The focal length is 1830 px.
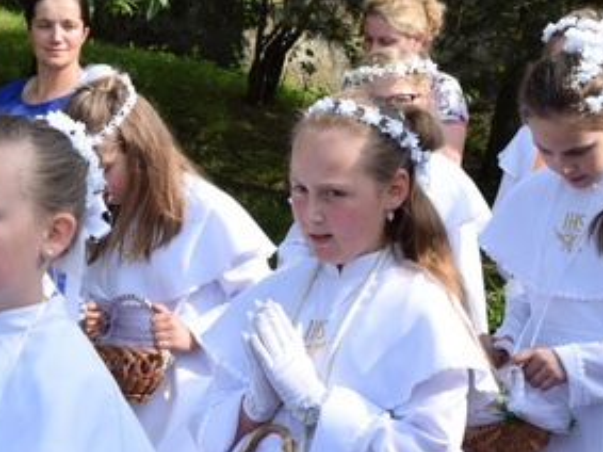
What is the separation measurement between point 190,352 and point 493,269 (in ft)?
27.4

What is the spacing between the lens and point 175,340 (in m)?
5.52

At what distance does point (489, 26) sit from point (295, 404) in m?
8.19

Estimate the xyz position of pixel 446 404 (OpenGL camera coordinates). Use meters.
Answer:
(0.34, -0.42, -4.36)

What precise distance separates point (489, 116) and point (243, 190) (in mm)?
3416

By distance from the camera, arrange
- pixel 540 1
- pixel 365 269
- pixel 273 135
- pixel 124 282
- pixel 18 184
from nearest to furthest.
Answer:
pixel 18 184 < pixel 365 269 < pixel 124 282 < pixel 540 1 < pixel 273 135

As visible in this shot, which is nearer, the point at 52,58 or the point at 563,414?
the point at 563,414

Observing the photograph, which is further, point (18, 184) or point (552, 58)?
point (552, 58)

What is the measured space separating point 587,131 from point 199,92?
39.7 ft

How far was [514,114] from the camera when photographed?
518 inches

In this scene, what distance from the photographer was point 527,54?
39.7ft

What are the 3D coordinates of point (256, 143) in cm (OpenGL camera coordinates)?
(-39, 72, -1606)

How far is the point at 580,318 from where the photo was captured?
5215mm

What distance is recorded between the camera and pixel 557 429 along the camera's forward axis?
16.3ft

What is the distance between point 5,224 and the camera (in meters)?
3.69

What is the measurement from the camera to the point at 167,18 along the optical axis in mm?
17892

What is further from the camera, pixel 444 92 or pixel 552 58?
pixel 444 92

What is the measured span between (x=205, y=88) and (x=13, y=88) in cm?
993

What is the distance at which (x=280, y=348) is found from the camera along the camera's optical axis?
415 cm

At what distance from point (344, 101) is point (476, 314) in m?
0.92

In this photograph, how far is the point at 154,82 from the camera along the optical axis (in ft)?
55.8

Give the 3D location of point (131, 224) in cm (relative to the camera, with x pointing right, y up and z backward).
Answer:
(-54, 0, -585)

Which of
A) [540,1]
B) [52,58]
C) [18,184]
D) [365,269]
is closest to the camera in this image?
[18,184]
